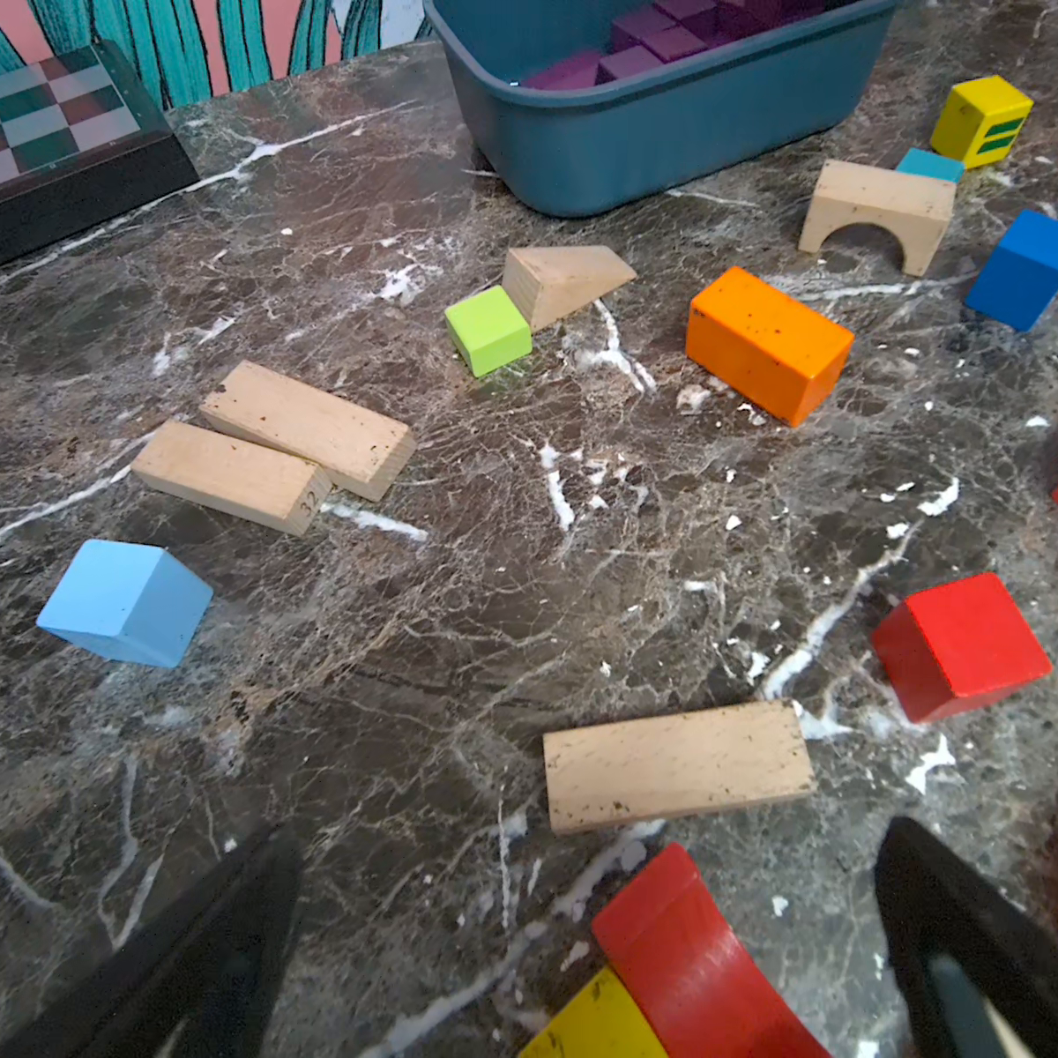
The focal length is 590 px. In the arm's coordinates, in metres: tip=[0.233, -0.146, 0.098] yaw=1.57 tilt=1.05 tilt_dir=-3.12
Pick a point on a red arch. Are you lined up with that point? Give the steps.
Red arch: pixel (685, 953)
Where the gripper would land if lowered straight down: (599, 885)
Offset right in the picture ≈ 0.022 m
Offset up in the picture ≈ -0.015 m
Picture right, in the arm's axes = (cos(yaw), sin(yaw)) = (cos(1.57), sin(1.57)) = (0.001, 1.000)
Picture up, in the arm's axes = (-sin(yaw), cos(yaw)) = (-1.000, 0.001)
Move = offset right × picture right + offset up × picture up = 0.022 × (0.001, 1.000) + (-0.015) × (-1.000, 0.001) = (0.015, 0.022) m
Target = tip + move = (0.233, -0.146) + (0.015, 0.022) = (0.248, -0.124) m
Distance to move = √(0.015² + 0.022²) = 0.027 m
Lined up (within 0.02 m)? 0.027 ≥ 0.02, so no
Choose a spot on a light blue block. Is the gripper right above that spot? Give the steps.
Light blue block: pixel (128, 599)
Where the gripper would land if lowered straight down: (599, 885)
Offset right in the picture ≈ -0.146 m
Offset up in the picture ≈ 0.073 m
Picture right, in the arm's axes = (cos(yaw), sin(yaw)) = (cos(1.57), sin(1.57)) = (0.001, 1.000)
Picture up, in the arm's axes = (-sin(yaw), cos(yaw)) = (-1.000, 0.001)
Move = offset right × picture right + offset up × picture up = -0.146 × (0.001, 1.000) + 0.073 × (-1.000, 0.001) = (-0.073, -0.146) m
Target = tip + move = (0.233, -0.146) + (-0.073, -0.146) = (0.160, -0.292) m
Distance to move = √((-0.073)² + (-0.146)²) = 0.163 m
Lined up (within 0.02 m)? 0.163 ≥ 0.02, so no
